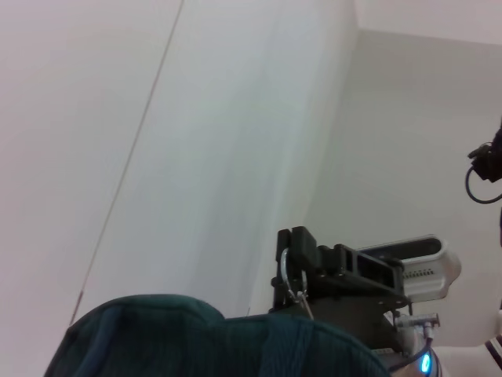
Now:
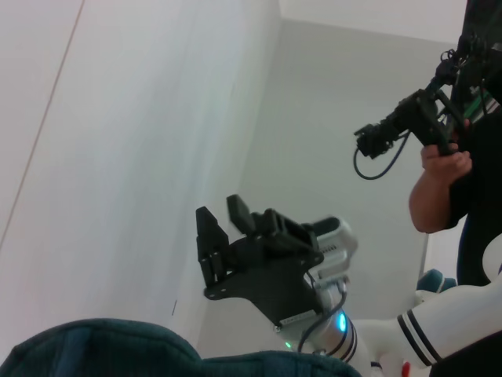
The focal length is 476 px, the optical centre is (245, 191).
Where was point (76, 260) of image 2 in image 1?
[163, 263]
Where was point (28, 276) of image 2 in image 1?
[122, 276]
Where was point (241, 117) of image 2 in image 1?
[317, 128]
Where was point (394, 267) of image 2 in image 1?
[478, 284]
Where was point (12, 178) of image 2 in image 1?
[112, 186]
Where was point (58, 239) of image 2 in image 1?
[148, 243]
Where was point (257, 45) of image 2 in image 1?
[333, 57]
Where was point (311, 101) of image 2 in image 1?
[389, 112]
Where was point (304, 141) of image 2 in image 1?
[381, 152]
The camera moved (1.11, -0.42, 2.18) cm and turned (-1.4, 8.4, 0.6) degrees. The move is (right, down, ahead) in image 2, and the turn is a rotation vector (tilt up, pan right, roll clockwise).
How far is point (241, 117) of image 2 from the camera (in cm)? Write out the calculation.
In image 1: (317, 128)
Lens distortion: small
With the camera's turn undone = (317, 128) rotated by (1.4, -8.4, -0.6) degrees = (246, 116)
Disparity in x = 246 - 241 = 5 px, too small to triangulate
Depth ≈ 148.7 cm
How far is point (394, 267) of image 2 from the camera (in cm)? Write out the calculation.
In image 1: (478, 284)
Lens distortion: small
With the camera's turn undone = (478, 284) rotated by (1.4, -8.4, -0.6) degrees = (397, 265)
Disparity in x = 397 - 394 = 3 px, too small to triangulate
Depth ≈ 155.5 cm
